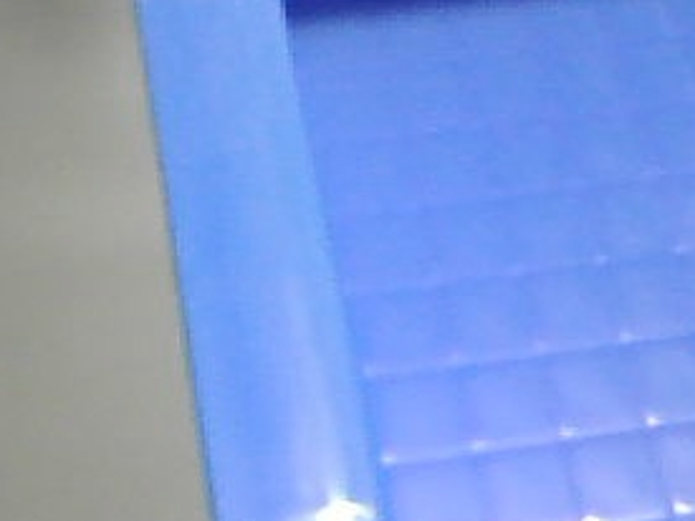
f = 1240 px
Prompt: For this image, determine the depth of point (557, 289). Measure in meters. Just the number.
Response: 0.294

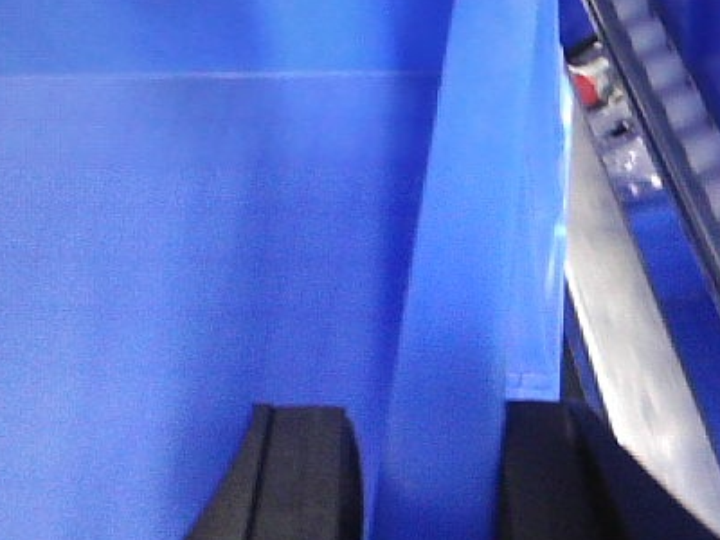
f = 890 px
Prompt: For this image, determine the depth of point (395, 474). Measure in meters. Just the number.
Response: 0.111

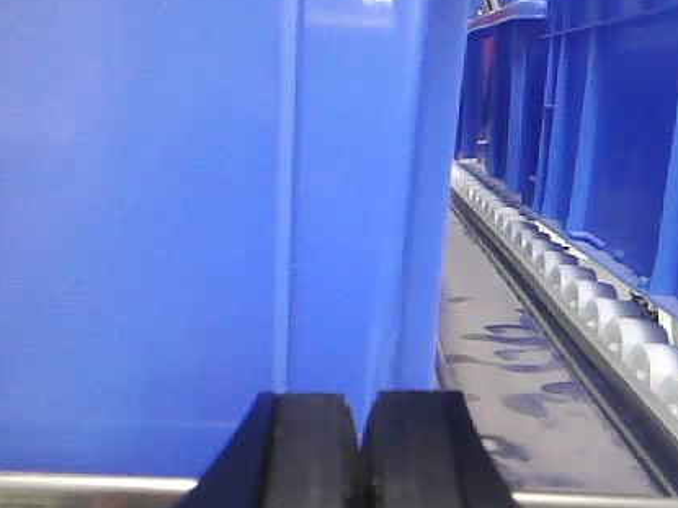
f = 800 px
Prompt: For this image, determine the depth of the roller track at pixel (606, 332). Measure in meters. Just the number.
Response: 0.400

